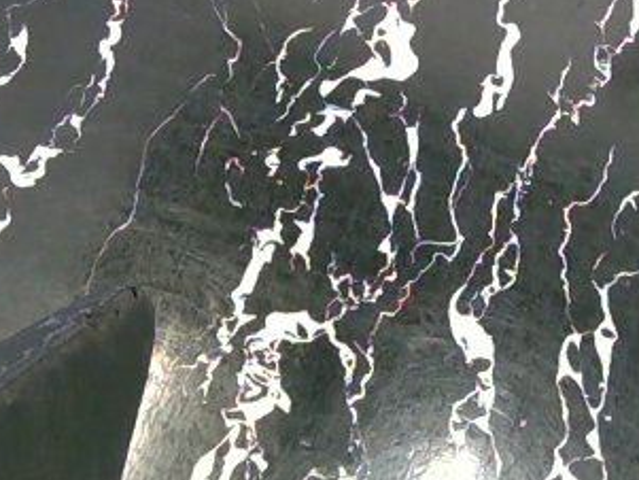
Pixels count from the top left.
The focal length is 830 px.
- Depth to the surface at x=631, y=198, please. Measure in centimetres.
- Close to 38.3 cm.
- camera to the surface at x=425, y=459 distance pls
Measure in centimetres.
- The surface at x=425, y=459 sits about 35.7 cm away.
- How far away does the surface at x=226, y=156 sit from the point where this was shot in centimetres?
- 37.8 cm, roughly.
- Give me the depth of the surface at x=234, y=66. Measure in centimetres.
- The surface at x=234, y=66 sits about 38.6 cm away.
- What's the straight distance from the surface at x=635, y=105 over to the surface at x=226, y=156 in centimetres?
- Just about 20.0 cm.
